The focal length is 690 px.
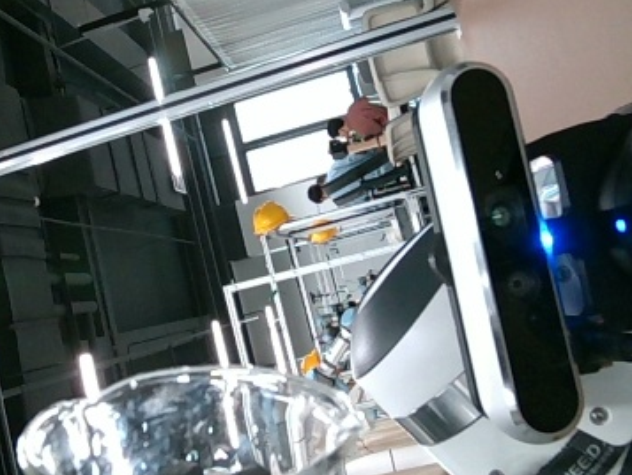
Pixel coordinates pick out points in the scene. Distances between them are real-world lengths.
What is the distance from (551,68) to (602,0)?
0.195 meters

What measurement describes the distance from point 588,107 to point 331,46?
64.9cm

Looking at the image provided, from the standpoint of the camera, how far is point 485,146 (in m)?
0.186

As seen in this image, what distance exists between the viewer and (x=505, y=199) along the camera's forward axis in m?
0.185

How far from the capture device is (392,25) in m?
1.259

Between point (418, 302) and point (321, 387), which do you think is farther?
point (418, 302)

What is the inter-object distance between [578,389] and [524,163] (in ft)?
0.199

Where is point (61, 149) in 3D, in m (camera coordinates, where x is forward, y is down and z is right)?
(1.316, -0.173, -0.503)

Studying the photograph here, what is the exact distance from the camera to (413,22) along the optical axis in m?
1.257

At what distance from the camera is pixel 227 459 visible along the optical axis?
0.130m

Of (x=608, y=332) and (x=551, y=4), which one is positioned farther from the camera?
(x=551, y=4)

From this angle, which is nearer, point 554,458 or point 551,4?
point 554,458

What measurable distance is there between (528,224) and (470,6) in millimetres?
1028

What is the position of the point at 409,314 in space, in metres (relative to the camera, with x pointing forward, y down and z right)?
(0.292, 0.032, 0.039)

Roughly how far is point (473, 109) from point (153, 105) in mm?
1192

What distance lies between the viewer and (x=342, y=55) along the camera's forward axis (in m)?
1.277

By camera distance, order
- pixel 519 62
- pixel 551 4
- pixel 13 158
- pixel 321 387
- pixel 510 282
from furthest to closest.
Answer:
pixel 13 158, pixel 519 62, pixel 551 4, pixel 510 282, pixel 321 387

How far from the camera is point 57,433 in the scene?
11.3cm

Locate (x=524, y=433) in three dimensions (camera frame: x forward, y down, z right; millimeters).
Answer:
(181, 50, 53)

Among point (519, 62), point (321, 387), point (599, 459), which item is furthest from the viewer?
point (519, 62)

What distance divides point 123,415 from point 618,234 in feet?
0.457

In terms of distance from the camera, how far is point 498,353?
18.0 centimetres

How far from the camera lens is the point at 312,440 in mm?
125
